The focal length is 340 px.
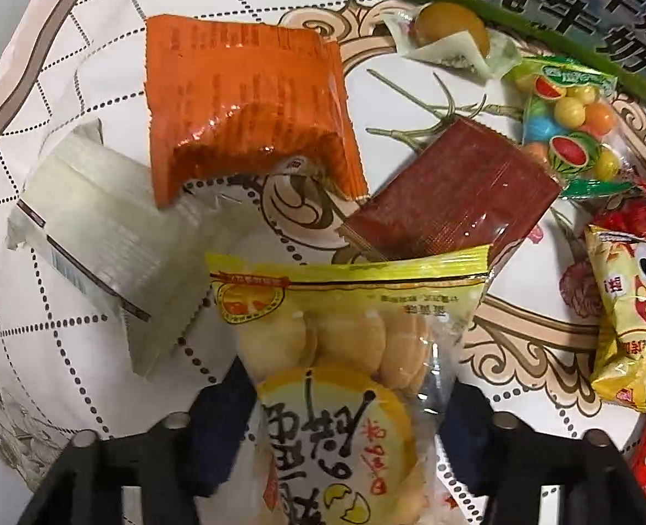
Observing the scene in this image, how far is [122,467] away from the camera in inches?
2.43

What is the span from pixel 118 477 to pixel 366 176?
13.4 cm

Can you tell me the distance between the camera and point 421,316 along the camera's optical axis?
0.08m

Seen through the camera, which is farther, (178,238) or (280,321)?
(178,238)

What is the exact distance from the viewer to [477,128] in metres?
0.13

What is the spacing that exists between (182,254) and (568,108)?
17.8 cm

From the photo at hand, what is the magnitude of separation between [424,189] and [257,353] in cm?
8.4

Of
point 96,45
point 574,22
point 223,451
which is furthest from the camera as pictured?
point 96,45

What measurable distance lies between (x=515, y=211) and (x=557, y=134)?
52mm

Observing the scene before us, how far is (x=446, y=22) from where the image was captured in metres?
0.13

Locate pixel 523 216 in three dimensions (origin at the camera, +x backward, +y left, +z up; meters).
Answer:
(-0.115, -0.078, 0.018)

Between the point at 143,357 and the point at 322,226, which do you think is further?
the point at 322,226

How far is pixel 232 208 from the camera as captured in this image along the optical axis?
12.2 centimetres

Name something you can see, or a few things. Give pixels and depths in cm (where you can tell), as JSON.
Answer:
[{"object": "candy bag", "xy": [573, 122], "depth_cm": 11.8}, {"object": "brown sachet", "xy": [452, 199], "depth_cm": 12.0}, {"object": "yellow biscuit packet", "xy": [347, 413], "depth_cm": 7.5}, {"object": "orange packet", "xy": [243, 100], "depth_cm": 10.0}, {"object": "quilted bed cover", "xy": [61, 73]}, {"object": "silvery wrapper", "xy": [100, 227], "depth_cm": 10.4}]

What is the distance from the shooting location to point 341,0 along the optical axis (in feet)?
0.49

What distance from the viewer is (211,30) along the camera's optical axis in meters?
0.10

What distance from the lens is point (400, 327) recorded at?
0.263 feet

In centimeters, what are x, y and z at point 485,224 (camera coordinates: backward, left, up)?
(-11.6, -6.0, 1.4)
